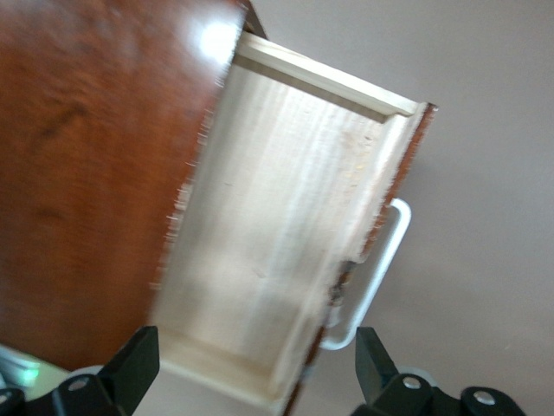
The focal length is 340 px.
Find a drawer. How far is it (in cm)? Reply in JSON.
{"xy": [308, 145], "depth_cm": 33.7}
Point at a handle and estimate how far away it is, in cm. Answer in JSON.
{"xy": [391, 240], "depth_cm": 32.2}
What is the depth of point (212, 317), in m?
0.376
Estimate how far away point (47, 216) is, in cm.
27.9
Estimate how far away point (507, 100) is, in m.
0.420
